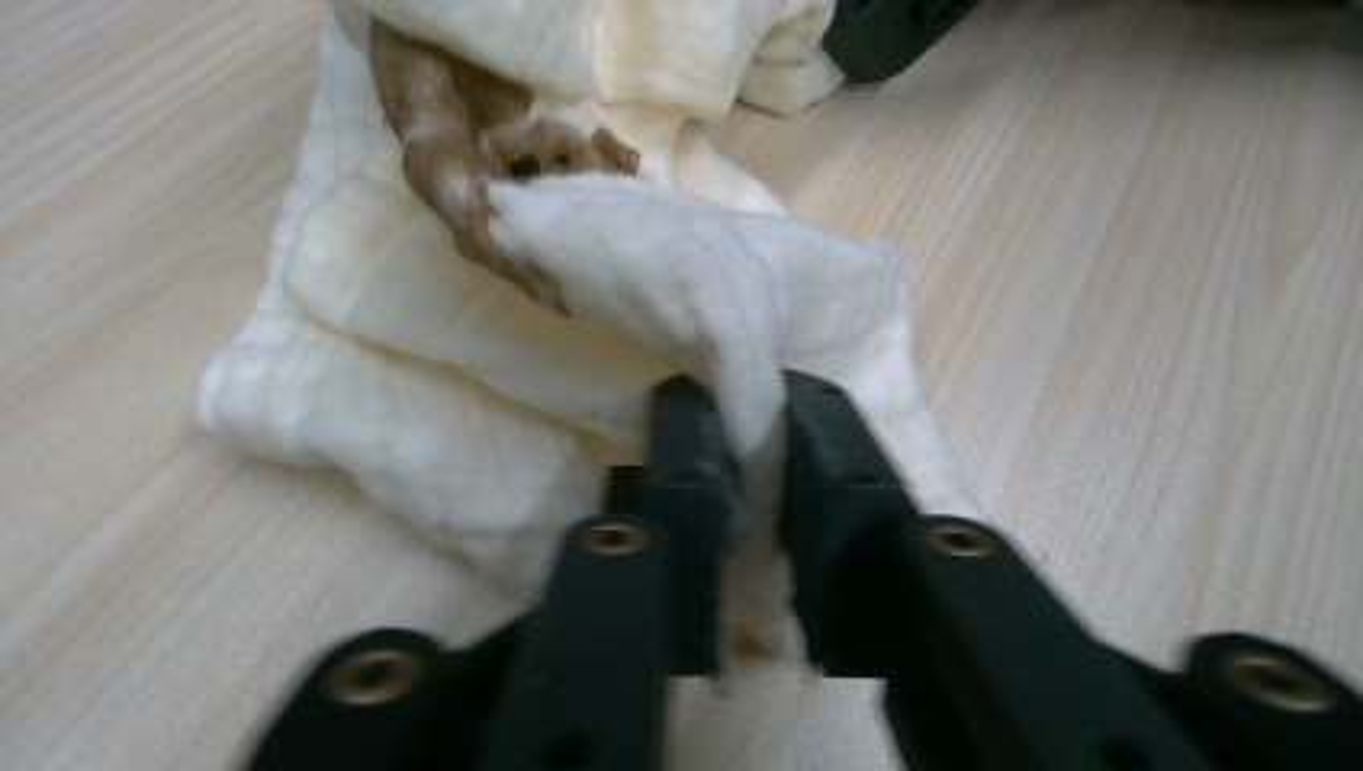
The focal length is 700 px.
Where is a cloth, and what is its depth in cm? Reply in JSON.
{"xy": [400, 377], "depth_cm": 10.1}
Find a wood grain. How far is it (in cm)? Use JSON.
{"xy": [1101, 165], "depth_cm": 17.1}
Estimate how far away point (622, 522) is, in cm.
7.1
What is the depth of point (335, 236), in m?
0.104
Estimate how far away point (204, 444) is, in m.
0.119
